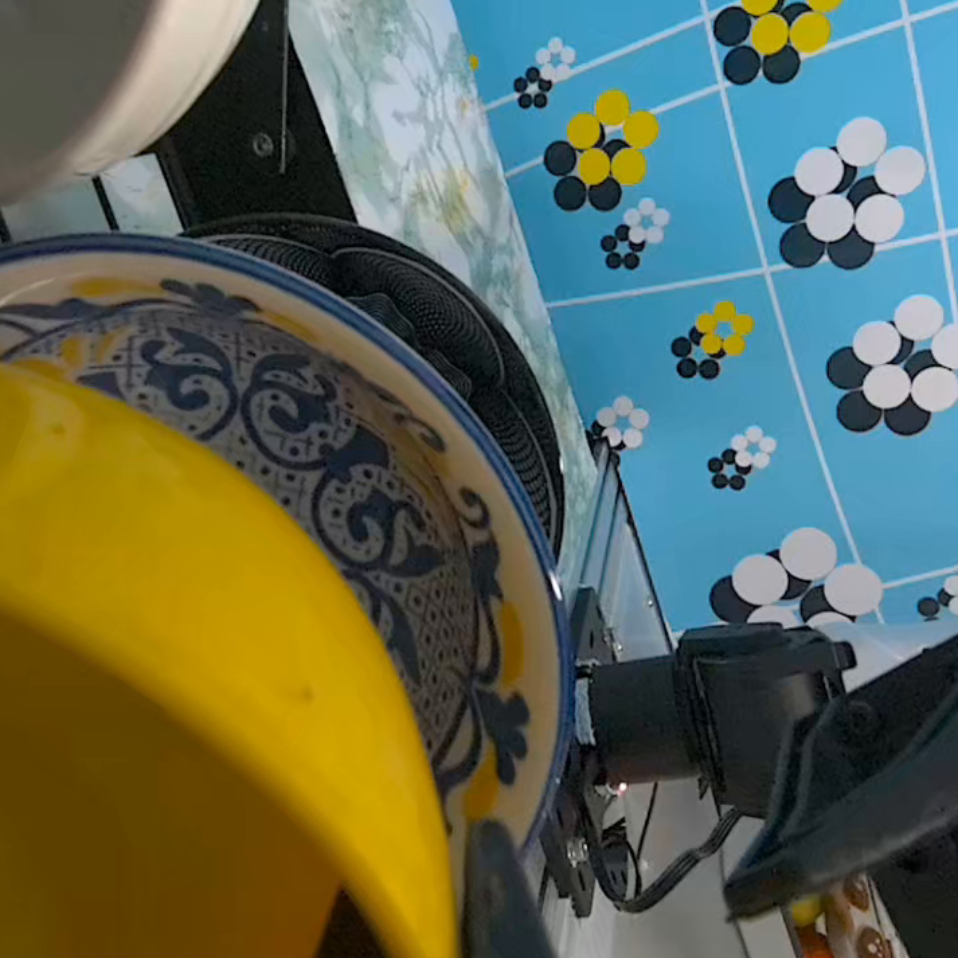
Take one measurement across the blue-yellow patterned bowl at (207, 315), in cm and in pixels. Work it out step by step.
Real size ≈ 9.9 cm
Opposite edges: (0, 249), (567, 696)
Size in the image = √((567 − 0)² + (696 − 249)²) = 722 px
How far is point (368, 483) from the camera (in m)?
0.153
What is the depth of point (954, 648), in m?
0.167
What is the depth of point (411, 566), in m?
0.152
